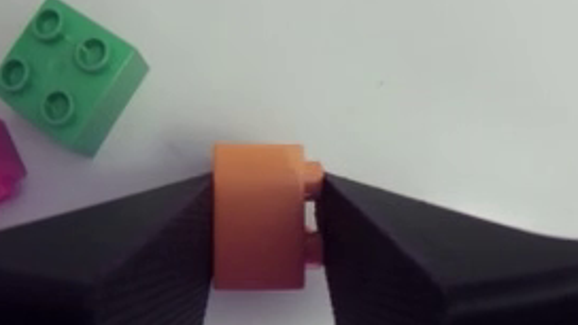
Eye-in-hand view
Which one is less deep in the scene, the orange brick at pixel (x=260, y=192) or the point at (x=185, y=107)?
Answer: The orange brick at pixel (x=260, y=192)
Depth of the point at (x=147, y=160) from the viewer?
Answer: 13.1 cm
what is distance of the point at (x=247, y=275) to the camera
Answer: 9.7 cm
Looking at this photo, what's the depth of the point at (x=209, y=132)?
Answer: 13.3 cm
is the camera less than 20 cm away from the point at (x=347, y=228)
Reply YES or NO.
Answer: YES
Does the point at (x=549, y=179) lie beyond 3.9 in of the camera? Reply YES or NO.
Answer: YES
